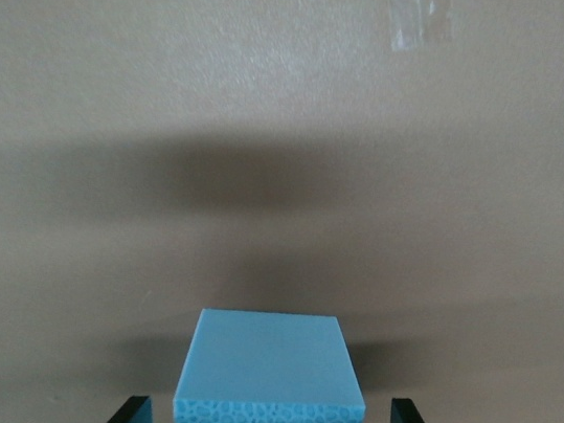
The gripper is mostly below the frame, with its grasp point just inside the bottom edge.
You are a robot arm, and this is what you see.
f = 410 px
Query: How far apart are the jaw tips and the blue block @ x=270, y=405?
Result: 0.041 m
